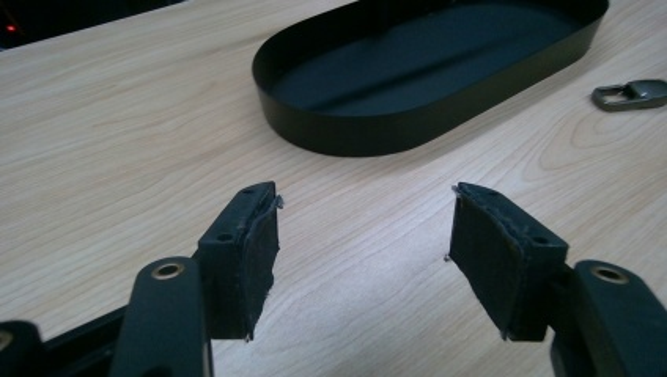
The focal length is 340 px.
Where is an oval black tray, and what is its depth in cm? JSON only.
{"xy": [383, 71], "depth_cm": 27.2}
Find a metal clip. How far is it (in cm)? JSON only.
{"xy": [641, 95], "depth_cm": 21.3}
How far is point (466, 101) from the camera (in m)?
0.21
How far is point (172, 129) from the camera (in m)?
0.25
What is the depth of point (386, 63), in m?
0.28
